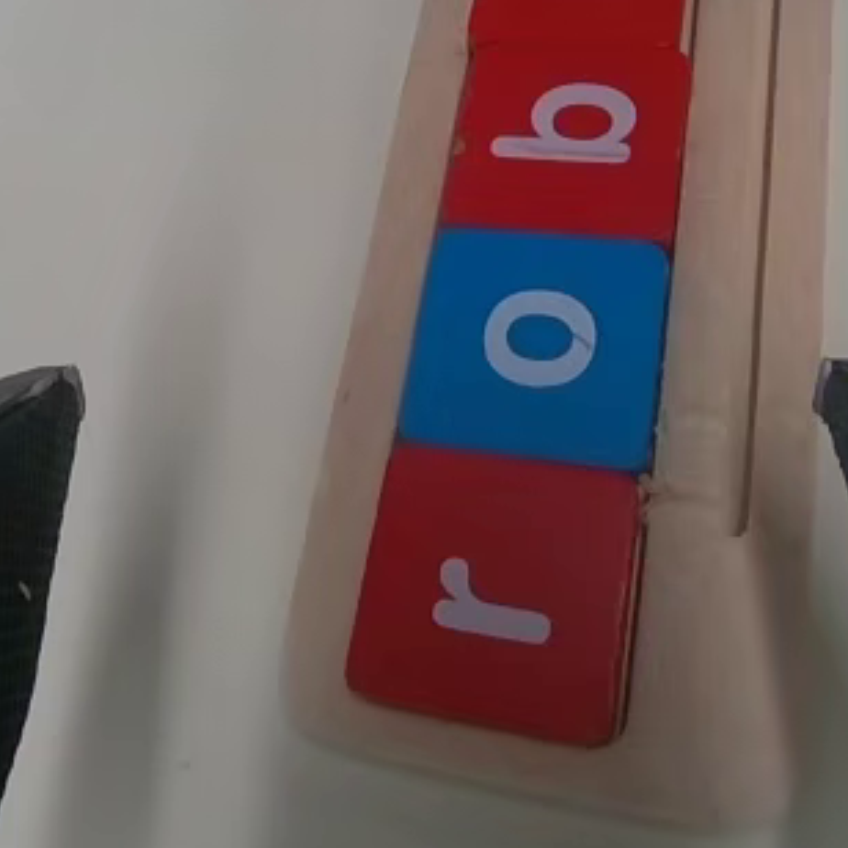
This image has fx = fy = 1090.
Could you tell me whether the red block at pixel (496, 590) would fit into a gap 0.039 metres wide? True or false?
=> true
